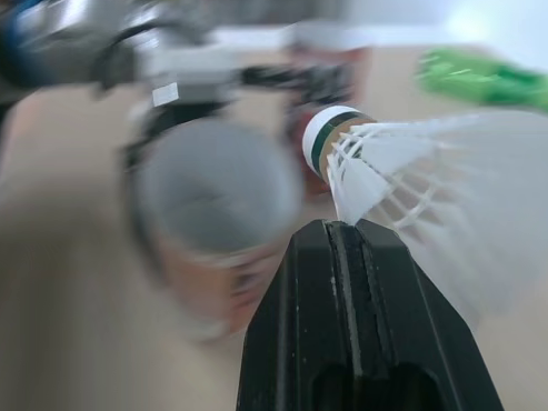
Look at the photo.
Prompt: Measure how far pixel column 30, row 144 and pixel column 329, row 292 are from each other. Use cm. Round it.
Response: 47 cm.

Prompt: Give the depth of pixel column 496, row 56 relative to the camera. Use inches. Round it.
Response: 29 in.

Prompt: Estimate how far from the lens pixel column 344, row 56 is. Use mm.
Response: 331 mm.

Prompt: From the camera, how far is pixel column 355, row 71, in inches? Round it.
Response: 14 in.

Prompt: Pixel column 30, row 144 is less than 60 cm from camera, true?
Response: Yes.

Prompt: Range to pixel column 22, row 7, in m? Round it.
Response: 0.32 m.

